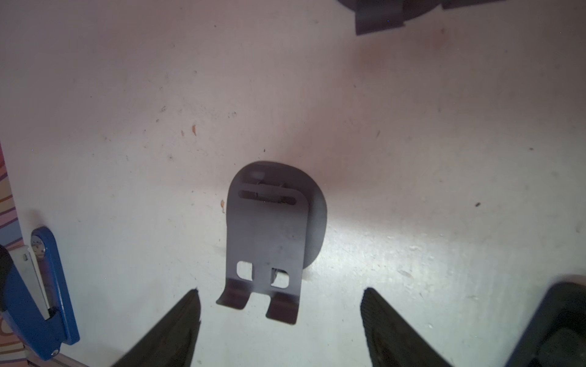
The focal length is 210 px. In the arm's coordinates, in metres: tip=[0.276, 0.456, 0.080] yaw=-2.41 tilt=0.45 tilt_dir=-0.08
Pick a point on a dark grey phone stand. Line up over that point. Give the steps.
Dark grey phone stand: pixel (269, 235)
Going straight down, the gripper lands at: (311, 242)
Gap right in the image ≈ -0.027 m
Gap up in the image ≈ 0.007 m
Image right, in the arm's axes = (cos(yaw), sin(yaw)) = (cos(-2.41), sin(-2.41)) = (-0.744, -0.668)
Image up, in the arm's axes = (-sin(yaw), cos(yaw)) = (0.668, -0.744)
Move = gap right × image right + gap up × image up = -0.027 × (-0.744, -0.668) + 0.007 × (0.668, -0.744) = (0.025, 0.013) m
Goal = tip + move = (0.276, 0.456) + (0.025, 0.013) = (0.301, 0.469) m
Length of the move = √(0.025² + 0.013²) = 0.028 m
Lined up to begin with (within 0.02 m)? 0.028 ≥ 0.02, so no
